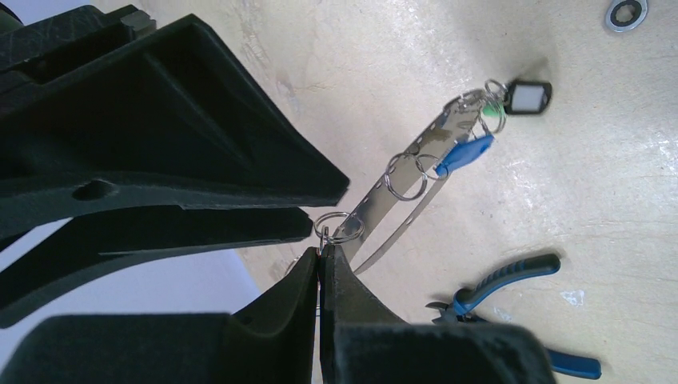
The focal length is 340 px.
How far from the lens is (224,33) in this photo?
421 mm

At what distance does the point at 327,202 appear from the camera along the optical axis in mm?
126

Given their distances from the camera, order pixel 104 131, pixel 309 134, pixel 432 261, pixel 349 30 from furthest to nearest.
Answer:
pixel 309 134 > pixel 432 261 > pixel 349 30 > pixel 104 131

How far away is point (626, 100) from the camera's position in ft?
0.691

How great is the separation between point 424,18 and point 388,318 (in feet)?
0.842

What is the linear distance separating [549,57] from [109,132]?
9.91 inches

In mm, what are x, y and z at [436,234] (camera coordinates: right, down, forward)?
(92, 39, 341)

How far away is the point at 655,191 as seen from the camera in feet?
0.720

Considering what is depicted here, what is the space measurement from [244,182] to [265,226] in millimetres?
46

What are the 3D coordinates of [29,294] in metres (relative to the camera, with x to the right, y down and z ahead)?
(-0.107, 0.034, 0.115)

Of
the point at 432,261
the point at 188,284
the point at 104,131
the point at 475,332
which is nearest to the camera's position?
the point at 475,332

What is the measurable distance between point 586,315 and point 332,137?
0.935 feet

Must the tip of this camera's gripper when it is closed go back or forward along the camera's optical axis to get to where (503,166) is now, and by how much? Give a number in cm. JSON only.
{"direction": "forward", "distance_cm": 12.6}

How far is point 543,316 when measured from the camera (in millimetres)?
304

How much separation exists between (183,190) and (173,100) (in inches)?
1.22

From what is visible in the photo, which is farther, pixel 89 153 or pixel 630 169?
pixel 630 169

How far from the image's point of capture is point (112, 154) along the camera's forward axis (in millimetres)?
99

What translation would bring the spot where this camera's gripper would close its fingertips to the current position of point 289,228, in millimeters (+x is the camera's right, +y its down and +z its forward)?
(-17, -9, 11)

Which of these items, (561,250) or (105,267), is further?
(561,250)

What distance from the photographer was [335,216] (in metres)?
0.419

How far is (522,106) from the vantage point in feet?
0.798

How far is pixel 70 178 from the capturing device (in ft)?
0.270

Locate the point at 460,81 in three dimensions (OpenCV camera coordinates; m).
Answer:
(0.091, -0.089, 0.268)

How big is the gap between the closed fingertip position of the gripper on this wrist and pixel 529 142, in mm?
191

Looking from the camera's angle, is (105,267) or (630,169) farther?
(630,169)

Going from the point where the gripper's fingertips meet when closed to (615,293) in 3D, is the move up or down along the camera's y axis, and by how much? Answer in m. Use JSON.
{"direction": "down", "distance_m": 0.051}
